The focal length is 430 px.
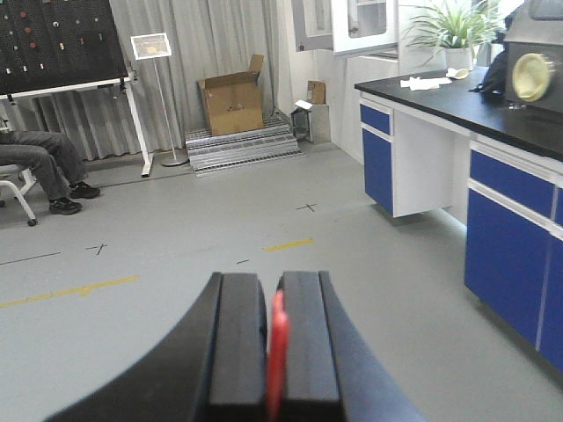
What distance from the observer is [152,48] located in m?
3.566

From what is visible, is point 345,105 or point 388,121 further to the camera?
point 345,105

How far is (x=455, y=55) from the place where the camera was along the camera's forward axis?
7.426 feet

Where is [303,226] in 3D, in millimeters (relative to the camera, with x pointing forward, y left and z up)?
(2499, -183, -201)

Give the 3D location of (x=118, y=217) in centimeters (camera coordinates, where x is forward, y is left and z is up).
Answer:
(291.9, 102.6, -17.5)

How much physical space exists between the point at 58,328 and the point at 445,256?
1752 mm

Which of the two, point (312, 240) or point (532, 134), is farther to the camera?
point (312, 240)

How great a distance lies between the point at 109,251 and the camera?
2488mm

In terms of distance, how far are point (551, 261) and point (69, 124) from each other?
395.8 centimetres

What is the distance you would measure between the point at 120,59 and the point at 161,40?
40.9 cm

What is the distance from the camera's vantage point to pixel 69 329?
186.3cm

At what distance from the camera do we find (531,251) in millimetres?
1309

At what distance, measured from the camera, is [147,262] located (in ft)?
7.601

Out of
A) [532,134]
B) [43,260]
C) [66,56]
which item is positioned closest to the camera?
[532,134]

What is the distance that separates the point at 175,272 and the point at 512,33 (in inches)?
68.49

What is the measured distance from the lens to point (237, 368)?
79 mm

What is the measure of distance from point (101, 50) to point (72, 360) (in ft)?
7.961

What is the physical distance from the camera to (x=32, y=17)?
3.144 metres

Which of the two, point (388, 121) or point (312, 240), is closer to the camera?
point (388, 121)

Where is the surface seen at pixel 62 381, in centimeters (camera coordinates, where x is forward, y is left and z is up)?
(158.7, 75.6, -69.0)

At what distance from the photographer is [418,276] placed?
192.9 cm

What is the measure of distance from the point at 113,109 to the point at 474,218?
3.465 m

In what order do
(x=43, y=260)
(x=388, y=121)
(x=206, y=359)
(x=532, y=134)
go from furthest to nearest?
(x=43, y=260) → (x=388, y=121) → (x=532, y=134) → (x=206, y=359)
